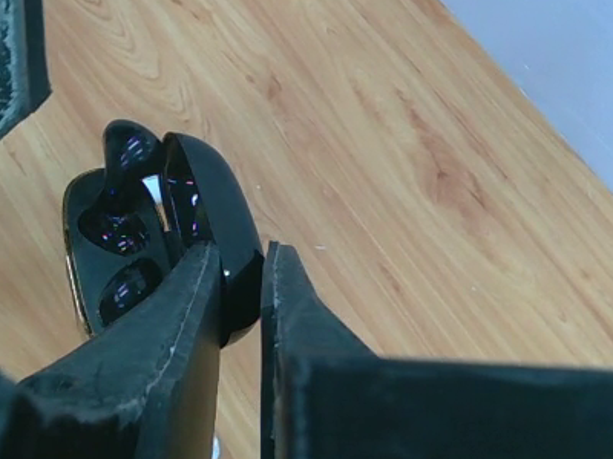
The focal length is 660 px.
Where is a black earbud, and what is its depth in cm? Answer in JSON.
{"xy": [111, 224], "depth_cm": 15.5}
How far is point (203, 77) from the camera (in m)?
0.53
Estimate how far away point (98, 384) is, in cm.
7.3
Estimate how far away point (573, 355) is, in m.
0.50
